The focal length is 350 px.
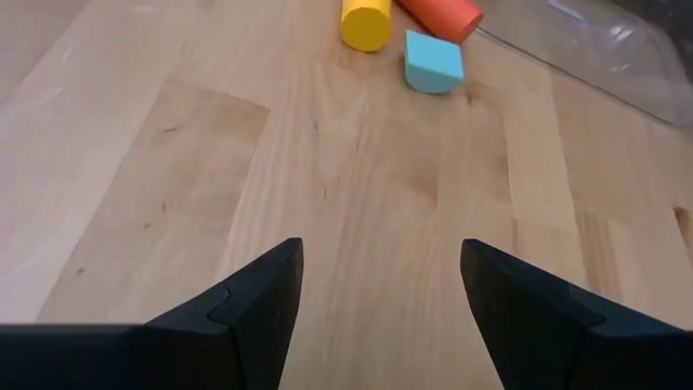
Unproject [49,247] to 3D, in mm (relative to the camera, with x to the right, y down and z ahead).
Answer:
(-103, 17, 118)

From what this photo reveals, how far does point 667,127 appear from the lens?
292 mm

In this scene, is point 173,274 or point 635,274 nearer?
point 173,274

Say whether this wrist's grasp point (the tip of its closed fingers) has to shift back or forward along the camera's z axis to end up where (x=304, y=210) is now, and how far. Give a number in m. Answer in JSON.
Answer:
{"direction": "forward", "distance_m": 0.045}

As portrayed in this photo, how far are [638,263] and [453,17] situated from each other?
188mm

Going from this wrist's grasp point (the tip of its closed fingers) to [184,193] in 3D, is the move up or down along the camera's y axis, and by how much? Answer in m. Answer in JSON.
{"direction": "up", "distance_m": 0.021}

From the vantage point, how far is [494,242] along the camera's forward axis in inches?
7.14

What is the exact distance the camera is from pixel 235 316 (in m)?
0.062

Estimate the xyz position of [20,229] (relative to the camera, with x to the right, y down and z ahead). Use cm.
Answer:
(-11.2, 1.1, 11.8)

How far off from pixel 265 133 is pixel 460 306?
4.74 inches

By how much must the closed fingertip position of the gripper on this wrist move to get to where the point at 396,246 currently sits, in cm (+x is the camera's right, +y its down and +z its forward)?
(1.2, 0.3, 5.3)

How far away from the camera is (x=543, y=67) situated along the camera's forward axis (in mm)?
268

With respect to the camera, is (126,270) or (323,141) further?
(323,141)

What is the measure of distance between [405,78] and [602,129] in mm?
163

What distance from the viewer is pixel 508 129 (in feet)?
0.733

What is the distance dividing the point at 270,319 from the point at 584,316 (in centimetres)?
6.0

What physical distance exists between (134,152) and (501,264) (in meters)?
0.141

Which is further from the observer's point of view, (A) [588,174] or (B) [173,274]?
(A) [588,174]

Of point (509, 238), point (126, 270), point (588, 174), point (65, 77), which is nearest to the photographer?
point (126, 270)

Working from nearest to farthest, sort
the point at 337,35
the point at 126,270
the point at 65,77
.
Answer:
the point at 126,270
the point at 65,77
the point at 337,35

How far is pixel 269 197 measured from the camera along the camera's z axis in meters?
0.152

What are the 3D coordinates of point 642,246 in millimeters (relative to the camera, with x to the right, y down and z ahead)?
(184, 30, 218)

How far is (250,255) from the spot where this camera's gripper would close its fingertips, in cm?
5.8

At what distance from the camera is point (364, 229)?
0.527 feet

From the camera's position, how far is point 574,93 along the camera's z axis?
0.876ft

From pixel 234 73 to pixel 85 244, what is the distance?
101 mm

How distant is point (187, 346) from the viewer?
0.150 feet
